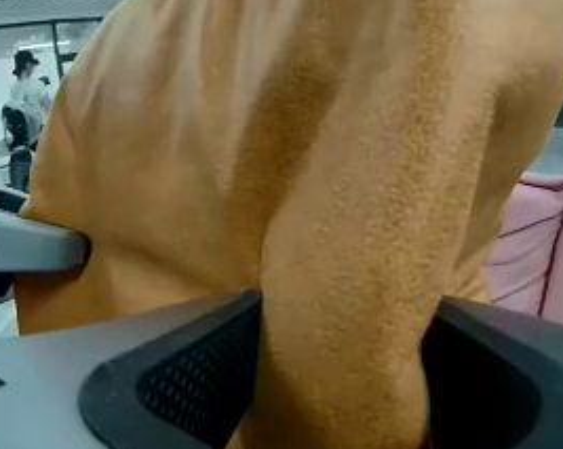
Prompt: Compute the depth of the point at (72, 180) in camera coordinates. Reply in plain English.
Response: Roughly 16.2cm from the viewpoint.

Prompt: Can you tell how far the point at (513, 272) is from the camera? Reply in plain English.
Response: It's about 42.0cm away.

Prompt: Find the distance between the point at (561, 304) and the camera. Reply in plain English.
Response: Looks like 34.6cm.

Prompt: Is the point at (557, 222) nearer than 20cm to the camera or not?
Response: nope

